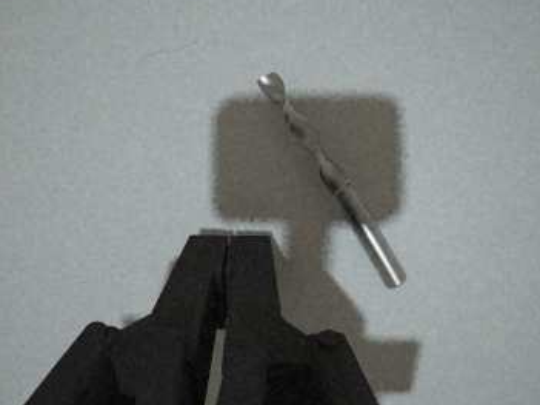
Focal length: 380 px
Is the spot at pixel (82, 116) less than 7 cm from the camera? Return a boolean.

False

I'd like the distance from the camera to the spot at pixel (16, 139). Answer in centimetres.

Approx. 14.4 cm

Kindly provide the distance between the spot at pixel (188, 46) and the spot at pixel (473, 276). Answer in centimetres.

Approx. 12.7 cm

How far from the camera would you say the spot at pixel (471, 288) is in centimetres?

Approx. 11.1 cm

